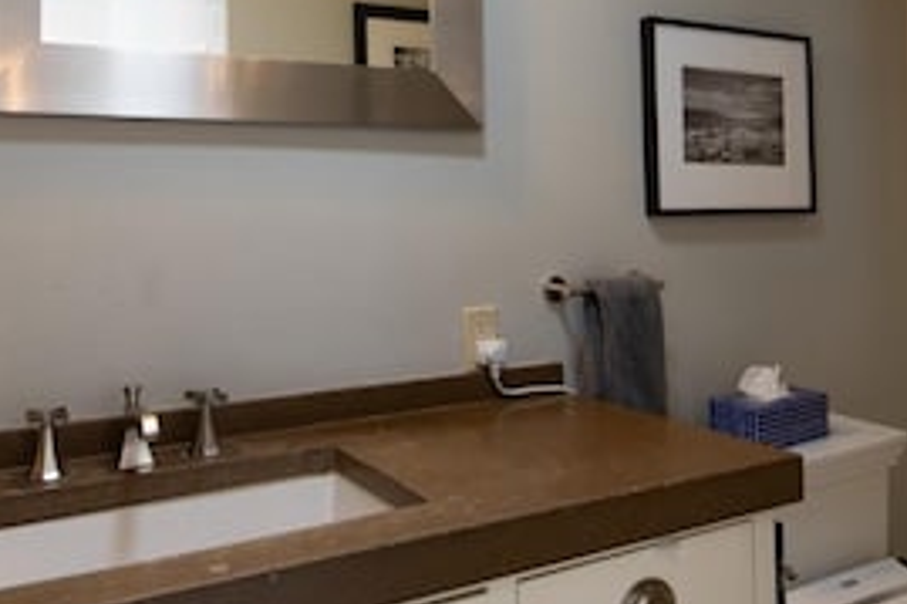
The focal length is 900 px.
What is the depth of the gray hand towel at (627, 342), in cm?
163.0
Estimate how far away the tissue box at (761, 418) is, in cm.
167.8
